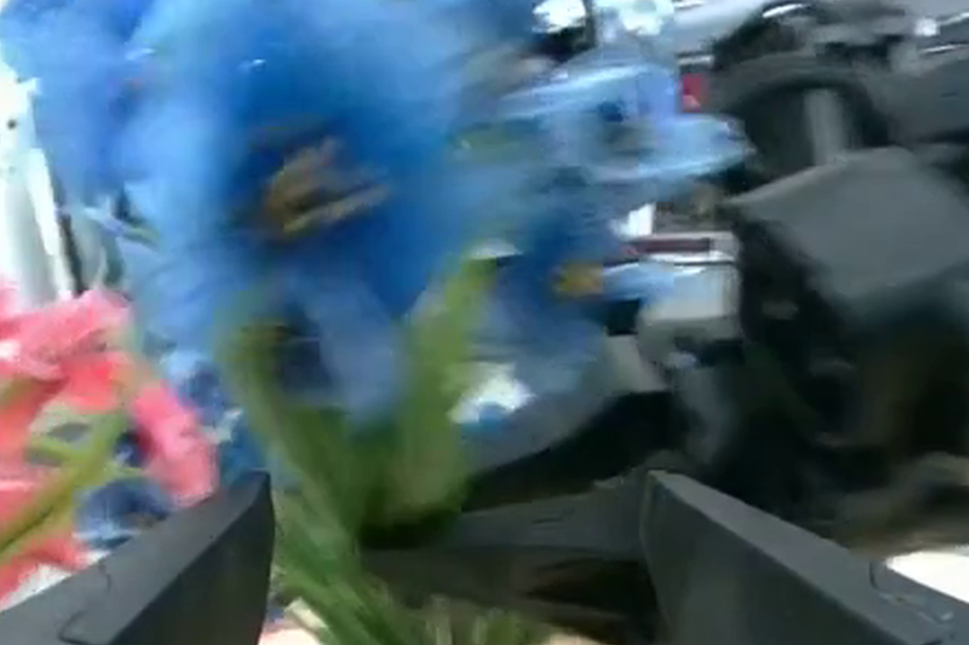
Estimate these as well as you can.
the green flower stem at pixel (3, 544) offset from gripper (L/R) - left: 84 mm
the green flower stem at pixel (3, 544) z distance from camera - 133 mm
fingertips to the pink flower at pixel (176, 446) - 93 mm
Fingers up or down in cam image for the green flower stem at pixel (3, 544) - down
